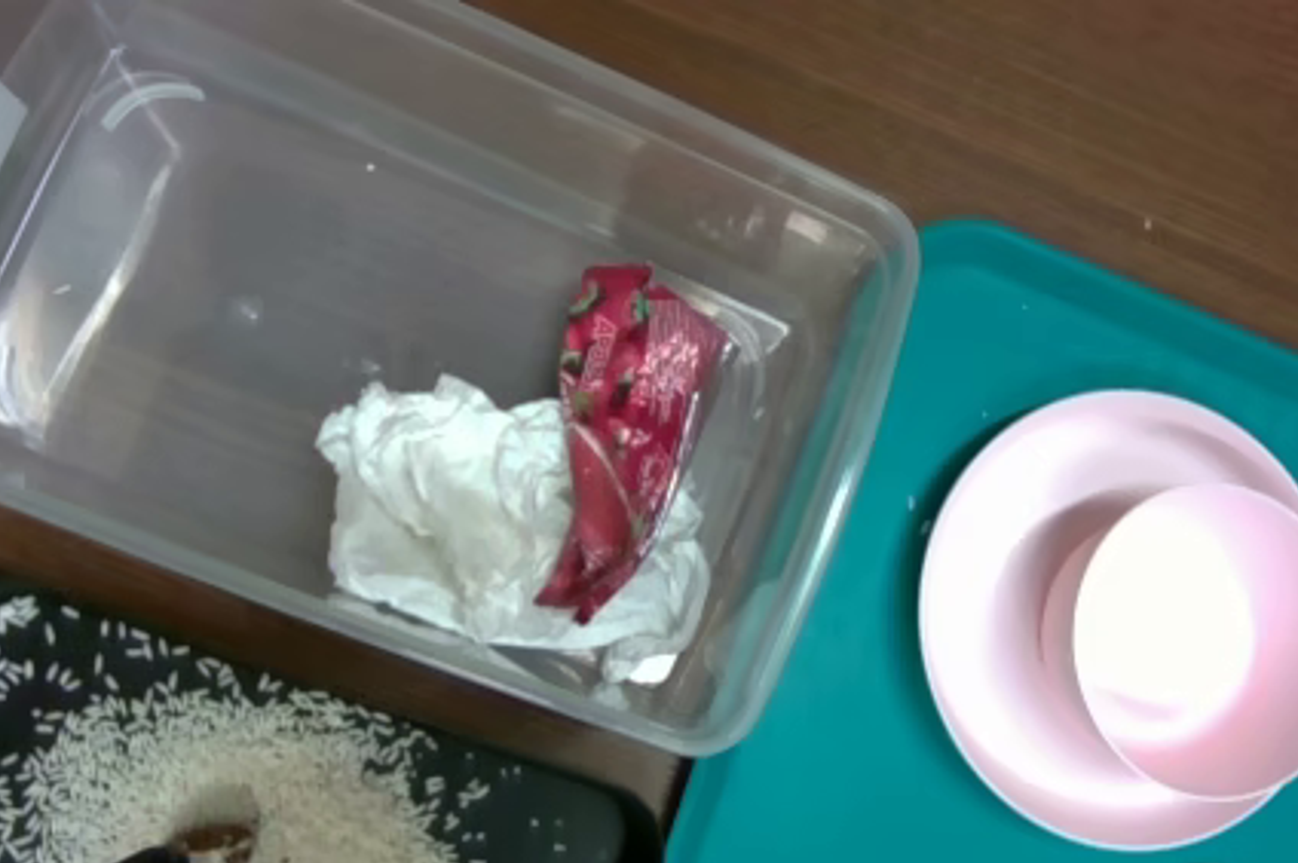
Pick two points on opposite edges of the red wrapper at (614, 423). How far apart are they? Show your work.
True size ≈ 12.2 cm
Opposite edges: (550, 605), (662, 288)
Size in pixels = √((662 − 550)² + (605 − 288)²) = 336 px
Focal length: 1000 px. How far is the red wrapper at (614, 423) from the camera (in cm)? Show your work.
Distance = focal length × true size ÷ size in pixels = 1000 × 12.2 ÷ 336 = 36.3 cm
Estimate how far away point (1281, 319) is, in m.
0.447
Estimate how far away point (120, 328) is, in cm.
36.9
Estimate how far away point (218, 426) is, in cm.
37.2
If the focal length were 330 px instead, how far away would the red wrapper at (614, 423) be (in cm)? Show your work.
Distance = focal length × true size ÷ size in pixels = 330 × 12.2 ÷ 336 = 12.0 cm
